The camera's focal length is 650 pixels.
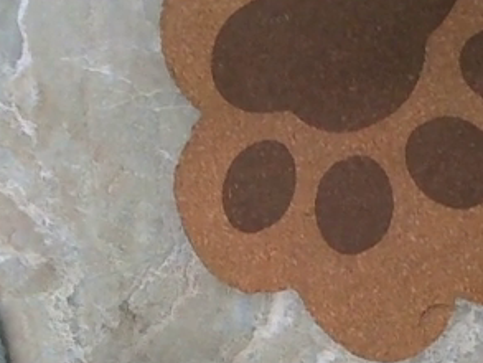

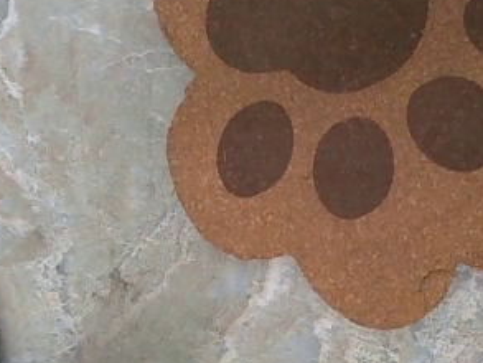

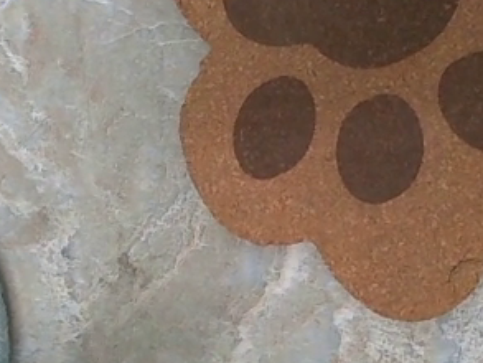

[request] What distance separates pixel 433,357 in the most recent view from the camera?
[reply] Around 14.9 cm.
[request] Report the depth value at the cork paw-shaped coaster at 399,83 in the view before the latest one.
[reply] Around 15.2 cm.
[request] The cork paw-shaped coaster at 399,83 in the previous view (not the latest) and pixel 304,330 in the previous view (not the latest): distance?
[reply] Around 6.8 cm.
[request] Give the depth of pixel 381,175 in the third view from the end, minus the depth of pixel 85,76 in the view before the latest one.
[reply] -3.1 cm.
